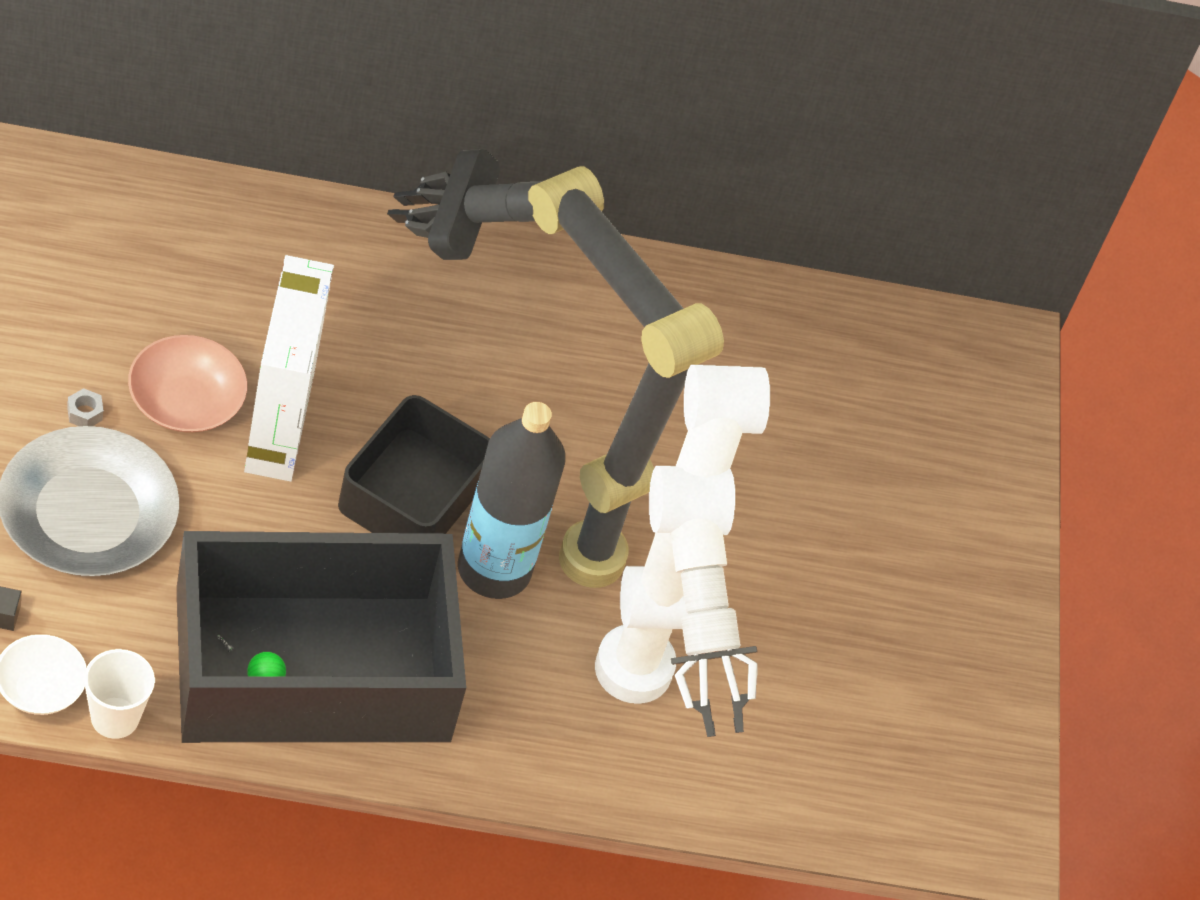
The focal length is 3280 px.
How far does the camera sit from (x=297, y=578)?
3.707 meters

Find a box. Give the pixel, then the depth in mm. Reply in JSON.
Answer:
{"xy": [288, 368], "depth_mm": 3659}

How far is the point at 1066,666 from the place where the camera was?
189.40 inches

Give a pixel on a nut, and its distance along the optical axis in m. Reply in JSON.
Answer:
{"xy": [88, 401], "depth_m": 3.838}

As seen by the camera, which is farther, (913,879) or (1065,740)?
(1065,740)

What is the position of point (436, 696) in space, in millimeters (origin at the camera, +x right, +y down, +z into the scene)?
(-178, 269, 3586)

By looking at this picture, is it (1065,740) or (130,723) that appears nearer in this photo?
(130,723)

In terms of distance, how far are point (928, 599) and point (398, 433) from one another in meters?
0.659

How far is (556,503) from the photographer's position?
3.884 m

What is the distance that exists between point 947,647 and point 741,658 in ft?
2.036

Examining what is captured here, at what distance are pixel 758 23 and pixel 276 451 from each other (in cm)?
74.6

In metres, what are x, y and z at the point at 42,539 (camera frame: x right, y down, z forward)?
(-0.632, 0.101, 3.721)

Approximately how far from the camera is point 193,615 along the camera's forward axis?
3.568 m

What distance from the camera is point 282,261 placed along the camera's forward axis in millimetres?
4017

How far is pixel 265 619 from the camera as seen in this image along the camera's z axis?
3.719 meters

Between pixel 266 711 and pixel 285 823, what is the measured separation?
89.2 centimetres

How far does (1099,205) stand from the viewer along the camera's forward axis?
4.015m

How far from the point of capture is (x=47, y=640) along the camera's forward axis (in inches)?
142.65
